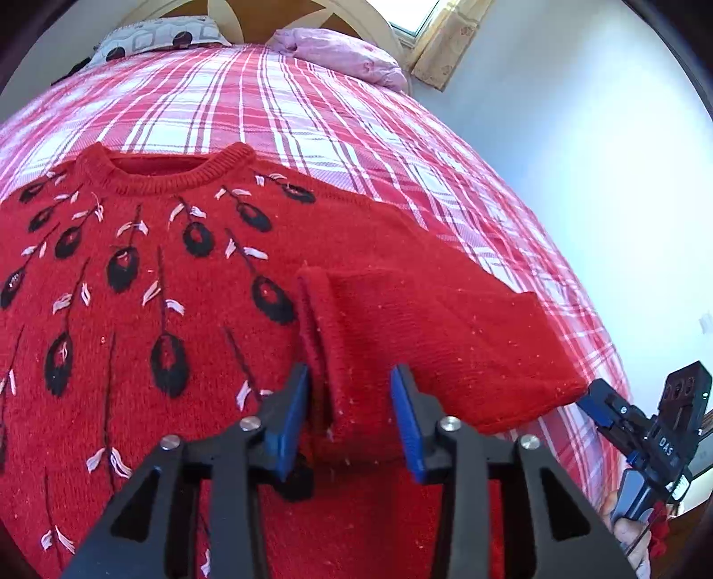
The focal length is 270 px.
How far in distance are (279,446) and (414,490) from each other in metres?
0.075

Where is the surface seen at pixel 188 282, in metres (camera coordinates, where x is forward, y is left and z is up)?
(0.123, 0.081, 0.012)

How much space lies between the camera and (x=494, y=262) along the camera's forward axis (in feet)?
0.914

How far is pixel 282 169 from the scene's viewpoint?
210mm

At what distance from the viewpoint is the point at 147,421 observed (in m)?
0.081

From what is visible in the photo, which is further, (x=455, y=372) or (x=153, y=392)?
(x=455, y=372)

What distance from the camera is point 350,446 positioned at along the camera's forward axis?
0.101 m

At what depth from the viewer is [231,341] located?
116mm

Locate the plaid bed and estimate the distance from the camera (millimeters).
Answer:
(312,112), 347 millimeters

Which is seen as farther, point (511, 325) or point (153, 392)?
point (511, 325)

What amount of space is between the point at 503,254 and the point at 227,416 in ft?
1.136

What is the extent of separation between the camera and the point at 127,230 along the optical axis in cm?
12.1

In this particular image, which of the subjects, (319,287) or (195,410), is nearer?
(195,410)

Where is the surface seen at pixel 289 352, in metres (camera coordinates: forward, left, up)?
(0.125, 0.027, -0.022)

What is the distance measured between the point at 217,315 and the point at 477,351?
0.443ft

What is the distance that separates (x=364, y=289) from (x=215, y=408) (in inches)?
3.54

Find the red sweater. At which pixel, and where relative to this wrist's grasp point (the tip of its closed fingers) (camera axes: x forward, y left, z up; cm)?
[147, 285], offset (-1.9, 10.2, 4.5)

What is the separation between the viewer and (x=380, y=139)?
37.2 centimetres

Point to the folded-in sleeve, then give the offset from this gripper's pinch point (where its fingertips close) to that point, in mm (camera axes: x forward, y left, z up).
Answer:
(428,330), offset (1, -40, 22)

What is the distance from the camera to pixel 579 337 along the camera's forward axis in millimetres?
293
